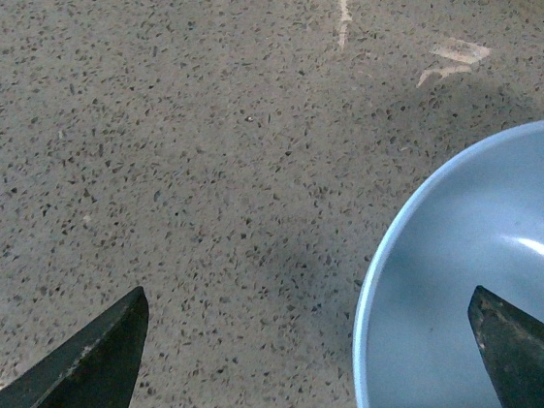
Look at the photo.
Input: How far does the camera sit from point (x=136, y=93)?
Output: 17.2 centimetres
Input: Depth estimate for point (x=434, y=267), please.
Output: 15.3 centimetres
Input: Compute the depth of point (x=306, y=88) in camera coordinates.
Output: 17.5 centimetres
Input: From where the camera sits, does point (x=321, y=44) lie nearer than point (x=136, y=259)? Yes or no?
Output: No
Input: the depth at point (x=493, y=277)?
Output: 15.7 centimetres
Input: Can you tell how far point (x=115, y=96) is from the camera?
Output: 17.1 centimetres
